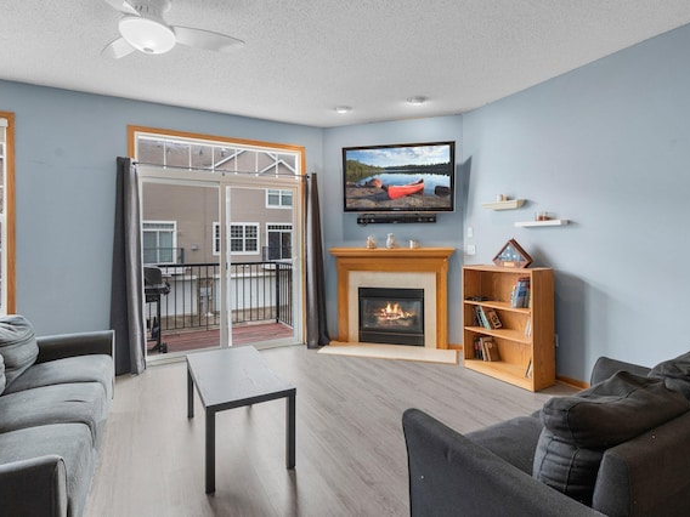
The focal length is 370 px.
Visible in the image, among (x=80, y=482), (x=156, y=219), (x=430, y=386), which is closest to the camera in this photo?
(x=80, y=482)

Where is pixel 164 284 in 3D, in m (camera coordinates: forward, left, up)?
(4.17, 2.06, -0.30)

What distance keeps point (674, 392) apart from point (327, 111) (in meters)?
3.87

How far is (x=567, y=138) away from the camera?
3.30m

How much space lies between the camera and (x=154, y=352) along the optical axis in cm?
421

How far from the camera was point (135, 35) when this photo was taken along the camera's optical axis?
2131 millimetres

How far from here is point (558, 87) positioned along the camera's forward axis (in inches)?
132

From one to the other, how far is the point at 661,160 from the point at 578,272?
1044 mm

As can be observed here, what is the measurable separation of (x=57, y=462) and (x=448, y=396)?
2656 millimetres

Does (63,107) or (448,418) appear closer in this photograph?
(448,418)

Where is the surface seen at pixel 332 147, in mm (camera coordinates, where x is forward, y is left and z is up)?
(4817, 169, 1463)

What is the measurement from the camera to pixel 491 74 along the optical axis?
10.8 ft

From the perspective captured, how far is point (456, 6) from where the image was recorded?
230 centimetres

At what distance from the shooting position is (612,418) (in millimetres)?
1049

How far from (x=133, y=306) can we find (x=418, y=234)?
3253mm

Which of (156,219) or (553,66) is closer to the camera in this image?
(553,66)

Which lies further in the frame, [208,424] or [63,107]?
[63,107]

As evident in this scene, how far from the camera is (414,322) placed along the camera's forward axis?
4575mm

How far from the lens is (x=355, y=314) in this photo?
471 cm

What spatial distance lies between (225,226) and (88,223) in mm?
1319

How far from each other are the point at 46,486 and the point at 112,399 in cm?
195

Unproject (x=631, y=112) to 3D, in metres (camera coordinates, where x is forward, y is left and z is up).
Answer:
(2.86, -2.24, 1.15)

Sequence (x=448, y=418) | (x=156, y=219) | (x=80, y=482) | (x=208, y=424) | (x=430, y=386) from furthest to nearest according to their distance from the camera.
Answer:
1. (x=156, y=219)
2. (x=430, y=386)
3. (x=448, y=418)
4. (x=208, y=424)
5. (x=80, y=482)
